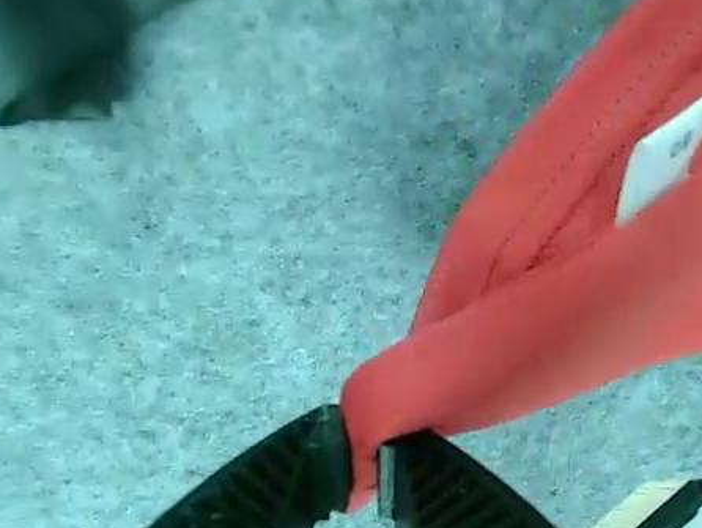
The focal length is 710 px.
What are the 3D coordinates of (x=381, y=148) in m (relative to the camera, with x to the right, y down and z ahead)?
(0.007, -0.024, 0.153)

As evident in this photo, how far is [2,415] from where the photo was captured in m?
0.174

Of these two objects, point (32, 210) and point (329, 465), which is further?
point (32, 210)

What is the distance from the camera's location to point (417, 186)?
158 mm

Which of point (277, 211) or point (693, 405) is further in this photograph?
point (693, 405)

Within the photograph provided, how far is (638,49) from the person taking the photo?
0.436ft

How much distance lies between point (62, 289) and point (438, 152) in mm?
88

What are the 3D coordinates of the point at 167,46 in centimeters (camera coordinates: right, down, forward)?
(-3.5, -4.1, 14.2)

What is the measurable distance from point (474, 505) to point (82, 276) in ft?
0.336

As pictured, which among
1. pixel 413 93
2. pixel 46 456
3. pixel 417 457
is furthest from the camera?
pixel 46 456

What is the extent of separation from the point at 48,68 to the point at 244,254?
0.191ft

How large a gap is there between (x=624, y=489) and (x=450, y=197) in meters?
0.108

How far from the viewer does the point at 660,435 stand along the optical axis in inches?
7.70

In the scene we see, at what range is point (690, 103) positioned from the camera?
0.444ft

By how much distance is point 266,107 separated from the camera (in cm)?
14.8

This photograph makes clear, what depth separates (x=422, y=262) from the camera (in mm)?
166

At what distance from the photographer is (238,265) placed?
6.40 inches

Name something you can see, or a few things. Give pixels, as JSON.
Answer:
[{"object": "white tag", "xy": [660, 159]}]
